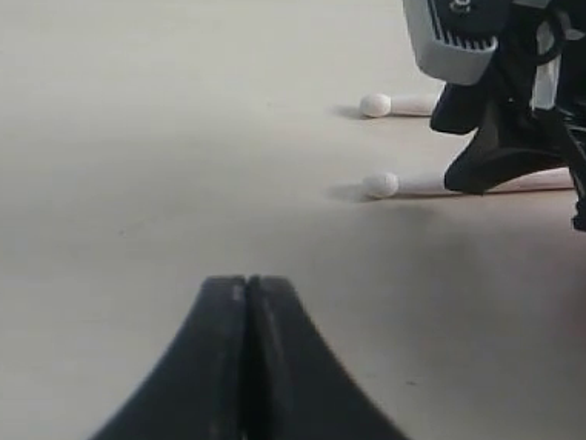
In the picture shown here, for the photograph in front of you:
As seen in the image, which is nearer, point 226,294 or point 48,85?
point 226,294

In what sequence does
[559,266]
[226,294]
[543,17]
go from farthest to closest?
[559,266] > [543,17] > [226,294]

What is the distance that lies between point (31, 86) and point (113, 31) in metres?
0.09

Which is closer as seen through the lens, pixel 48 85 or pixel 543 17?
pixel 543 17

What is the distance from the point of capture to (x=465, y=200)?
417 mm

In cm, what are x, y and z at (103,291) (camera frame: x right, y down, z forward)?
(-8.6, 3.2, 34.7)

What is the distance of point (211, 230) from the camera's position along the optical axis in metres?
0.38

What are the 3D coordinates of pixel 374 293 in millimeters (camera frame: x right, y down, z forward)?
(38, 33, 362)

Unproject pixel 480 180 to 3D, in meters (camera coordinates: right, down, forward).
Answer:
(0.090, -0.019, 0.370)

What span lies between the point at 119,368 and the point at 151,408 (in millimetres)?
248

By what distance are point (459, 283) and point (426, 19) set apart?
0.514ft

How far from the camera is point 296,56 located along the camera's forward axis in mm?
519

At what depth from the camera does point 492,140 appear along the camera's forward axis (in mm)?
322

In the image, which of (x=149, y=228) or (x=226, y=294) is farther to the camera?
(x=149, y=228)

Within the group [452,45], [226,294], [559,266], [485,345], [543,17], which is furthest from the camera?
[559,266]

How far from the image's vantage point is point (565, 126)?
0.28 m

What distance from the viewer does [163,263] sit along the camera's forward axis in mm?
363

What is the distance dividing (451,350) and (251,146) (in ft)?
0.54

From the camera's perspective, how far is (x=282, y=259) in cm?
37.3

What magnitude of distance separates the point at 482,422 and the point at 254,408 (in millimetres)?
238

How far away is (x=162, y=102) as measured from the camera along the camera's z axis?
1.520ft

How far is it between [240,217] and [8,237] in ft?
0.38

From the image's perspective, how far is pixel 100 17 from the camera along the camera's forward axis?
1.764 feet
